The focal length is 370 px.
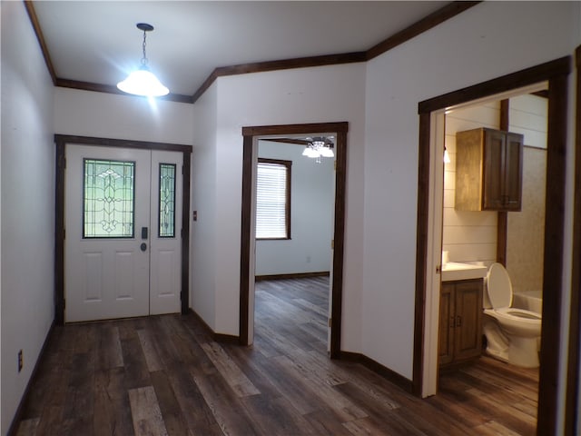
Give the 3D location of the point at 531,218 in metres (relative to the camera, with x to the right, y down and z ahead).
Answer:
(2.72, 0.01, 4.21)

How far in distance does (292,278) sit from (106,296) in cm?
364

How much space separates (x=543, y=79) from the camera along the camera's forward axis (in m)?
1.99

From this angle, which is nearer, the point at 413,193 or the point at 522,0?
the point at 522,0

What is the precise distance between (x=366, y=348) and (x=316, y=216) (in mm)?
4367

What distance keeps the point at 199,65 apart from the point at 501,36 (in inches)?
109

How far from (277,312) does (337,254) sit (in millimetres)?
1948

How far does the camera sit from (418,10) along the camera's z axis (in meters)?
2.66

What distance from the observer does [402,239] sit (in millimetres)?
2988

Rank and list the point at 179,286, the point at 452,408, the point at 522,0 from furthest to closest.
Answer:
1. the point at 179,286
2. the point at 452,408
3. the point at 522,0

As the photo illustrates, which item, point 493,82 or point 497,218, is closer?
point 493,82

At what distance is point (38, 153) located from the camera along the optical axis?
3.22 metres

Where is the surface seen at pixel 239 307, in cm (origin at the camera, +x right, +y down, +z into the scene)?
(-52, 92, 382)

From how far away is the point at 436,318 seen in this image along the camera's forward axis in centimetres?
285

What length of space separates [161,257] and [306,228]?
335cm

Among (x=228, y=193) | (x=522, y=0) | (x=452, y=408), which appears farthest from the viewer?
(x=228, y=193)

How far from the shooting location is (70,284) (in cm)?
436

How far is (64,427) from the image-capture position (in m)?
2.35

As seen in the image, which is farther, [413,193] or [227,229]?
[227,229]

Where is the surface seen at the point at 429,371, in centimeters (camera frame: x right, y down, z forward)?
(106, 116, 283)

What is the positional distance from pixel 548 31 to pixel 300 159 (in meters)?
5.51

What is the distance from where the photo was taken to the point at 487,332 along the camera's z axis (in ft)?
12.4

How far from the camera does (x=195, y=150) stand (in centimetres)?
473
